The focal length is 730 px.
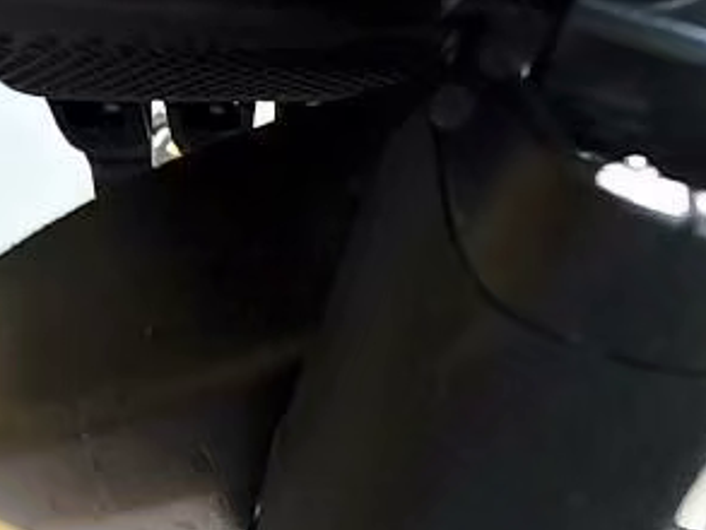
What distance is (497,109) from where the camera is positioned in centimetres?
7.9

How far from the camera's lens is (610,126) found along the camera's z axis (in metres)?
0.081

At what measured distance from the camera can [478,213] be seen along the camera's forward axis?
0.092m

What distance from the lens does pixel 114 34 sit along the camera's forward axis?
74 millimetres

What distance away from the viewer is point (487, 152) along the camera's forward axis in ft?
0.266

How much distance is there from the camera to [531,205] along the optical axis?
9.0 centimetres

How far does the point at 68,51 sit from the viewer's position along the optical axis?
78 mm
